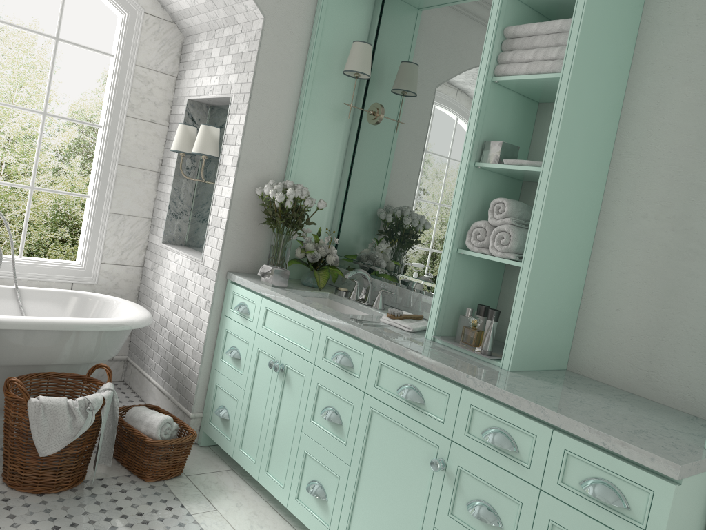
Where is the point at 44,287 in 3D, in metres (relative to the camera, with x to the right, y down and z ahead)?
(-2.21, 0.34, 4.37)

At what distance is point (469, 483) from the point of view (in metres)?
2.31

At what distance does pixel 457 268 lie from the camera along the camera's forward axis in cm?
293

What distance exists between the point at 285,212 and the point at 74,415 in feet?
5.37

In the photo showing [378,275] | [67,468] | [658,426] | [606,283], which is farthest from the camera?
[378,275]

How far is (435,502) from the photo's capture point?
2.41m

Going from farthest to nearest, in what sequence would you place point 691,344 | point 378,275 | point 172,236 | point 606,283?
point 172,236, point 378,275, point 606,283, point 691,344

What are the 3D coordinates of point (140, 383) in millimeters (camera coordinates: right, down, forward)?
(-1592, 1081, 4586)

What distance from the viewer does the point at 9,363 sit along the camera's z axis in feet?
11.1

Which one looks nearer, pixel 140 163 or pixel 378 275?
pixel 378 275

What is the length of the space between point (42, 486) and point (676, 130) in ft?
11.1

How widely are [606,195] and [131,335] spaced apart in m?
3.68

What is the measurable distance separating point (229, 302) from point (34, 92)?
6.58 meters

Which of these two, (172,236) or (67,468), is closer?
(67,468)

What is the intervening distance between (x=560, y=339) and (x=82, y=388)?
257 cm

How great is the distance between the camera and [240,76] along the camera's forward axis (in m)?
3.93

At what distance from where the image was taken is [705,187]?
246 centimetres

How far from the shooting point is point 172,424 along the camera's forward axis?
11.3 feet

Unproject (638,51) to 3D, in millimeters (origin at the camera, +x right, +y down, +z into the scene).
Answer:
(1284, -843, 2744)

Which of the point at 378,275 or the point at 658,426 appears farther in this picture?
the point at 378,275

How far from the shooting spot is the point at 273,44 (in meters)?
3.86

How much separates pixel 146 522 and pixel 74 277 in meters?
2.15

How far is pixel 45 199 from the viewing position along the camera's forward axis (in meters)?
8.96
